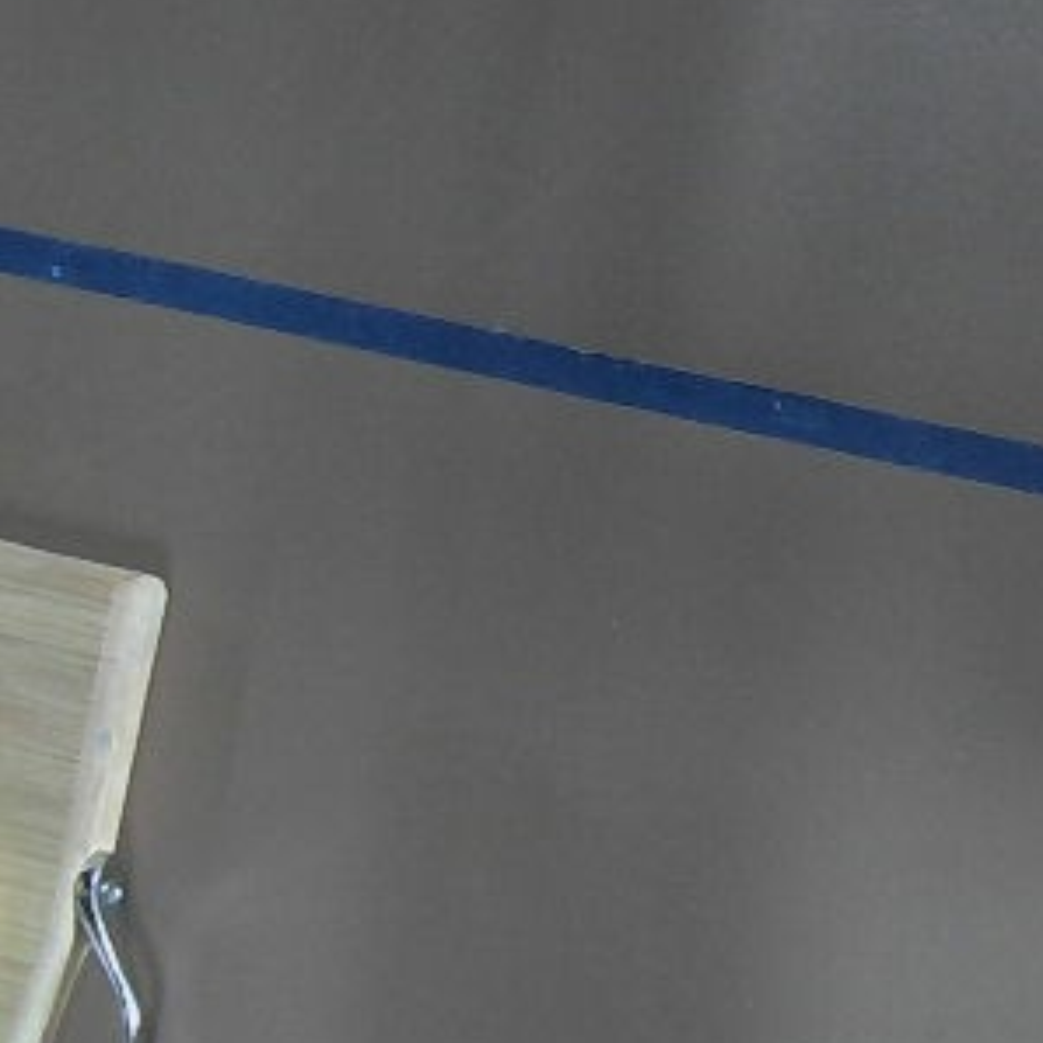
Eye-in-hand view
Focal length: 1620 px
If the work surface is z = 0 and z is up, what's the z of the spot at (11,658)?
1.7 cm.

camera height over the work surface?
34.3 cm.

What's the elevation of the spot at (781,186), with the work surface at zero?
0.0 cm.

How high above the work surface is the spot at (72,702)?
1.6 cm.

